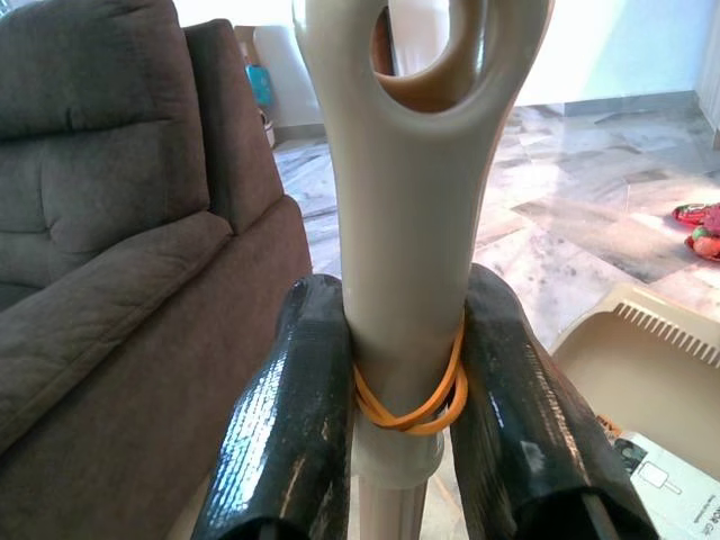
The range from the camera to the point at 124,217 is 32.2 in.
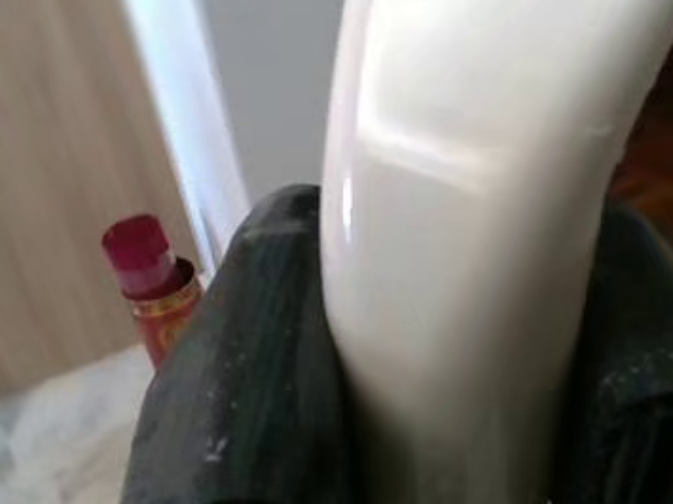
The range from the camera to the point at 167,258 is 39.2 in.
